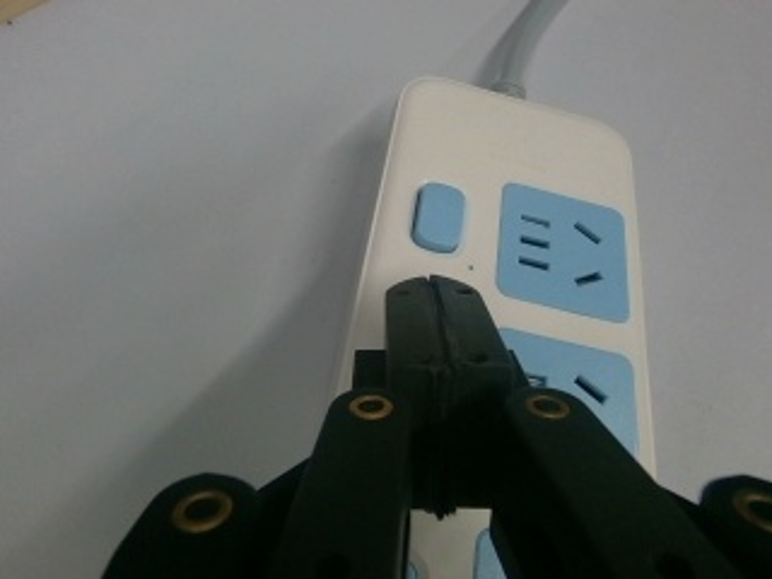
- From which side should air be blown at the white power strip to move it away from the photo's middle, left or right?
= left
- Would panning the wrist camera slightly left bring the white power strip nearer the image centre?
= no
